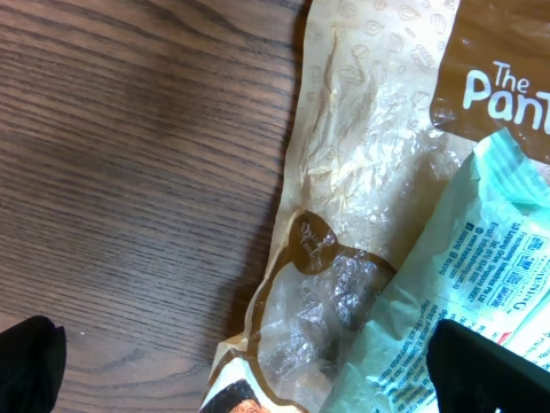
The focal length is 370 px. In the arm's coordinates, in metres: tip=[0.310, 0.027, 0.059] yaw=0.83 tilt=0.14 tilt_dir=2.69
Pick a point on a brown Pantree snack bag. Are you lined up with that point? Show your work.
Brown Pantree snack bag: at (432, 72)
Spot straight below the gripper: (240, 236)
Gap right in the picture ≈ 0.058 m
Gap up in the picture ≈ 0.065 m
Picture right, in the arm's axes = (cos(yaw), sin(yaw)) = (cos(0.83), sin(0.83)) = (0.675, 0.738)
Picture up, in the arm's axes = (-sin(yaw), cos(yaw)) = (-0.738, 0.675)
Move = gap right × picture right + gap up × picture up = 0.058 × (0.675, 0.738) + 0.065 × (-0.738, 0.675) = (-0.009, 0.087) m
Target = tip + move = (0.310, 0.027) + (-0.009, 0.087) = (0.301, 0.114) m
Distance to move = √((-0.009)² + 0.087²) = 0.087 m
Lined up (within 0.02 m)? 0.087 ≥ 0.02, so no
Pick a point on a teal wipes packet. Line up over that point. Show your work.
Teal wipes packet: at (501, 254)
Spot straight below the gripper: (240, 236)
Gap right in the picture ≈ 0.065 m
Gap up in the picture ≈ 0.023 m, ignoring height (the point only appears below the landing spot because of the viewpoint)
Picture right, in the arm's axes = (cos(yaw), sin(yaw)) = (cos(0.83), sin(0.83)) = (0.675, 0.738)
Picture up, in the arm's axes = (-sin(yaw), cos(yaw)) = (-0.738, 0.675)
Move = gap right × picture right + gap up × picture up = 0.065 × (0.675, 0.738) + 0.023 × (-0.738, 0.675) = (0.027, 0.063) m
Target = tip + move = (0.310, 0.027) + (0.027, 0.063) = (0.337, 0.090) m
Distance to move = √(0.027² + 0.063²) = 0.069 m
Lined up to begin with (within 0.02 m)? 0.069 ≥ 0.02, so no
